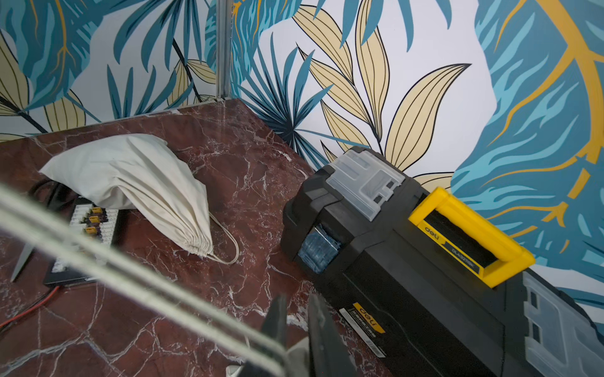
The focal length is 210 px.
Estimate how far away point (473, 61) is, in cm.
31.3
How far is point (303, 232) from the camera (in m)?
0.32
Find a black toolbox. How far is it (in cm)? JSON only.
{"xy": [409, 261], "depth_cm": 25.7}
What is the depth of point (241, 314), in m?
0.33
